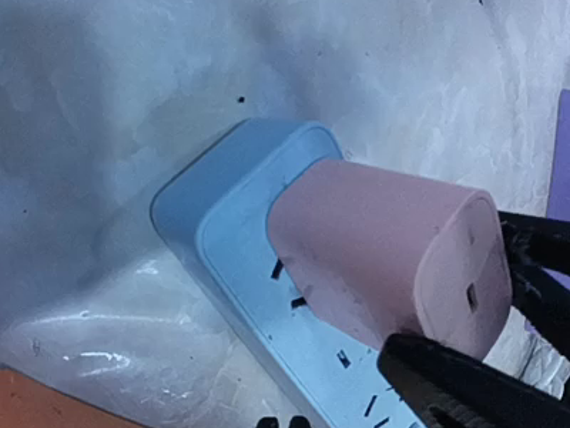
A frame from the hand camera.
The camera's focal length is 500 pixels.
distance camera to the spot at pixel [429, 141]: 188 millimetres
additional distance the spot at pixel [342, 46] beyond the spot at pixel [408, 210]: 61 millimetres
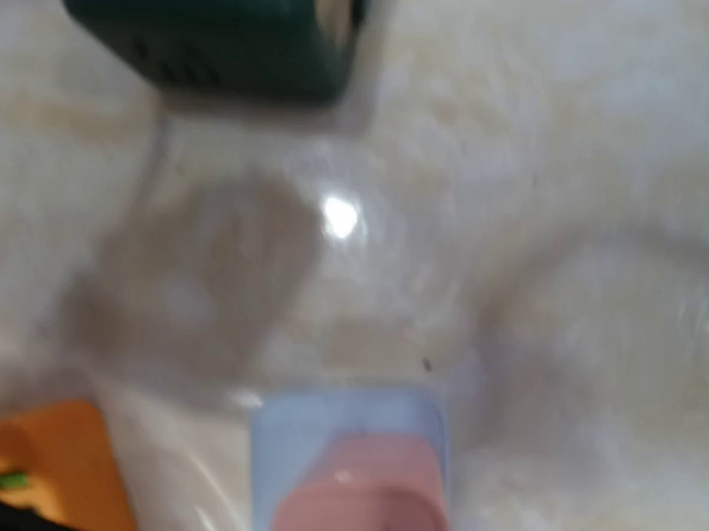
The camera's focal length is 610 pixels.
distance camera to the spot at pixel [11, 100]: 171 millimetres
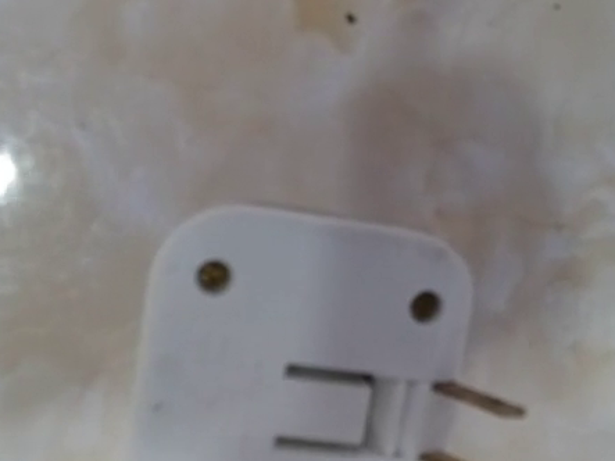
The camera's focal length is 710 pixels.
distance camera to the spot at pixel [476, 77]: 135 millimetres
